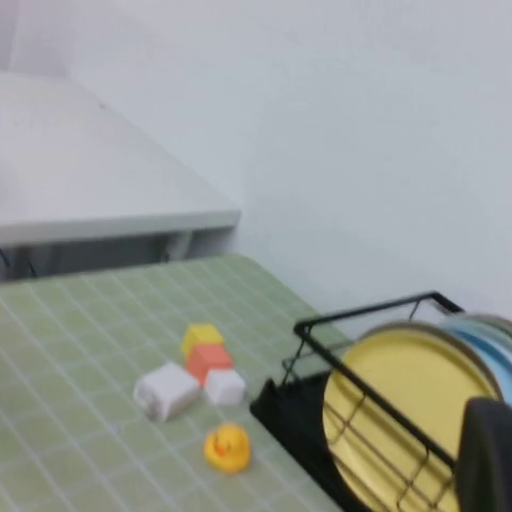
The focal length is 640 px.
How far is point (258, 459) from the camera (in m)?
0.645
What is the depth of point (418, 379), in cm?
62.6
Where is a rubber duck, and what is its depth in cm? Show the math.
Pixel: (226, 445)
Opposite edges: (227, 424), (227, 473)
Size in pixels = 473 - 424 = 49 px
True size ≈ 4.5 cm
Depth = focal length * true size / size in pixels = 640 * 4.5 / 49 = 58.8 cm
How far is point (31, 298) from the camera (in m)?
0.739
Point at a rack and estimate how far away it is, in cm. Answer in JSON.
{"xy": [288, 408], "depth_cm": 69.2}
